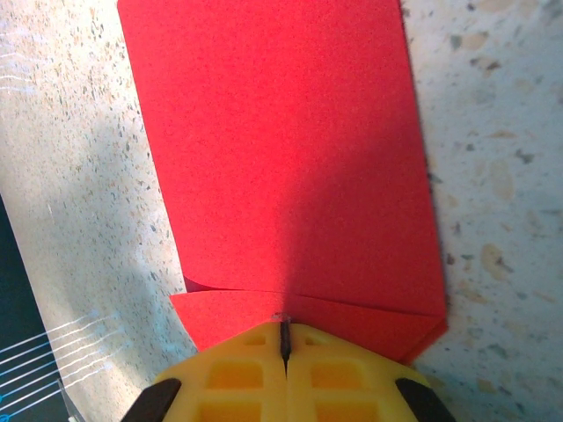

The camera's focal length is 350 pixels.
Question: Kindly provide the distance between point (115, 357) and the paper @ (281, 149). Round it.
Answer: 24 cm.

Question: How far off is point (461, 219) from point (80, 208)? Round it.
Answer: 23 cm.

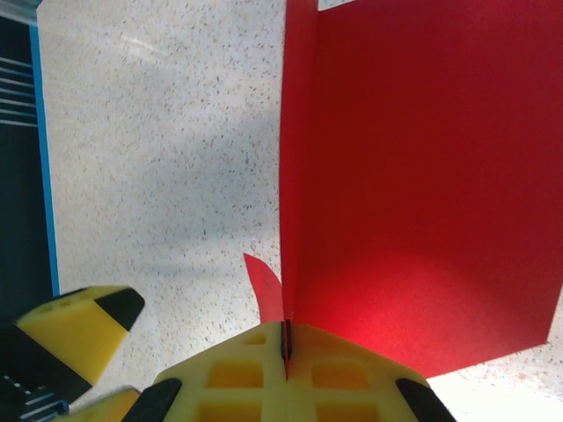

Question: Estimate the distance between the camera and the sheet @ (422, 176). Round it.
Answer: 20 cm.

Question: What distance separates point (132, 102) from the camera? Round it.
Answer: 40 cm.

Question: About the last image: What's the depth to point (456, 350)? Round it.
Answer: 19 cm.

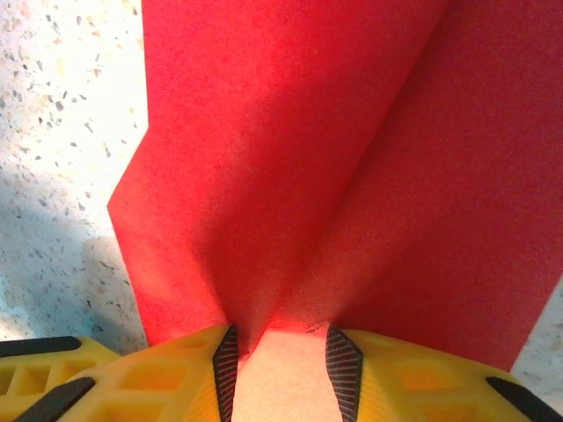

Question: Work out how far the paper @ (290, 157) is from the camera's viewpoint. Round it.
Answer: 8 cm.

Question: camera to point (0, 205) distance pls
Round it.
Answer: 14 cm.

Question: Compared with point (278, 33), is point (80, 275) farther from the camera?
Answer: Yes.

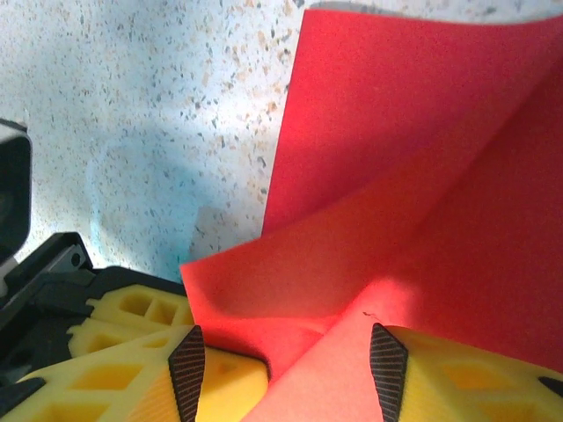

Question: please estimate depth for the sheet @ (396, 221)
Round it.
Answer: 9 cm.

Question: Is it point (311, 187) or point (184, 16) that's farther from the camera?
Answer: Point (184, 16).

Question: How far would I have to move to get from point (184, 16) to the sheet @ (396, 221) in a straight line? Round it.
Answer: 12 cm.

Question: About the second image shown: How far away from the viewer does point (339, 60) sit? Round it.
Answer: 22 cm.

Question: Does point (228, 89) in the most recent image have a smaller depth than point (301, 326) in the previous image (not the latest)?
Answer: No.

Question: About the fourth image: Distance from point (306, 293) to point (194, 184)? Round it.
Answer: 7 cm.

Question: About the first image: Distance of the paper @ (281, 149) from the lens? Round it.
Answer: 8 cm.

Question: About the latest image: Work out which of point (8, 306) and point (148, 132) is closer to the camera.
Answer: Point (8, 306).

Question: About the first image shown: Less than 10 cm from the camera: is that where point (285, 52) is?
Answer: Yes.

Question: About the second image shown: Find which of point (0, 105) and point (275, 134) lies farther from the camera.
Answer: Point (0, 105).

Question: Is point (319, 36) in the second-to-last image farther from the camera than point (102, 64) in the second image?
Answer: No.

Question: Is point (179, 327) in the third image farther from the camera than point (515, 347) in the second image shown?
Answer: No.

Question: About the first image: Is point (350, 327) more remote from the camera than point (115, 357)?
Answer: No.

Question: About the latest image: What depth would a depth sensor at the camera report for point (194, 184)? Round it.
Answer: 15 cm.

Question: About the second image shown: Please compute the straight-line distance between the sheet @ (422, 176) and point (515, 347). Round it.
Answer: 10 cm.

